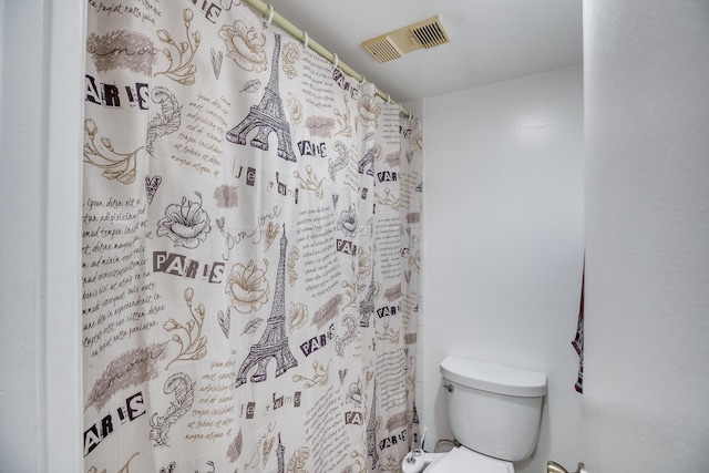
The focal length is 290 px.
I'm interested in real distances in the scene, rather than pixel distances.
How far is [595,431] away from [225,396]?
0.78 meters

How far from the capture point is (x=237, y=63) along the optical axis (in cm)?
83

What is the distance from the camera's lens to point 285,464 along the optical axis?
0.95 meters

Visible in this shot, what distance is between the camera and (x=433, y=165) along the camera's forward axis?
67.3 inches

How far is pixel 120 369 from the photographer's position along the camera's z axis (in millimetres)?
618

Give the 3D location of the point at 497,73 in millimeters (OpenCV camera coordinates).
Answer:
(722, -820, 1448)

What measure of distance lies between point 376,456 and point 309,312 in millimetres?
960

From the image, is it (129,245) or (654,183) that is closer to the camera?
(654,183)

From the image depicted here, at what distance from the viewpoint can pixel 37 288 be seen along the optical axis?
0.29 meters

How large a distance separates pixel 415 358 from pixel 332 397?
711 mm

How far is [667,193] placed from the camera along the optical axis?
8.2 inches

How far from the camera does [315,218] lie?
110cm

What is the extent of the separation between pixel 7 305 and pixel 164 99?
0.57 m

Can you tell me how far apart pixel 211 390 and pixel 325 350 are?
1.53ft

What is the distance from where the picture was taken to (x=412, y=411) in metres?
1.69

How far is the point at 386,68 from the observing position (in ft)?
4.63

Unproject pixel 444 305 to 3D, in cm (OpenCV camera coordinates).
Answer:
(52, 40, 166)

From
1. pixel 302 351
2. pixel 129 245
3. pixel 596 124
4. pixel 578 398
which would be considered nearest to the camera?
pixel 596 124

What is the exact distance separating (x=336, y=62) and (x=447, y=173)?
0.86m

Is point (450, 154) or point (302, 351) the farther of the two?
point (450, 154)

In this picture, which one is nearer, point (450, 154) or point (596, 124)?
point (596, 124)

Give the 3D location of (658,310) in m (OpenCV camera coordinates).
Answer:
(0.24, 0.06, 0.22)

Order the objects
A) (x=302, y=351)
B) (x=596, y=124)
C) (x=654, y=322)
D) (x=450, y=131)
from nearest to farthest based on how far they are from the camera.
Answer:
(x=654, y=322)
(x=596, y=124)
(x=302, y=351)
(x=450, y=131)
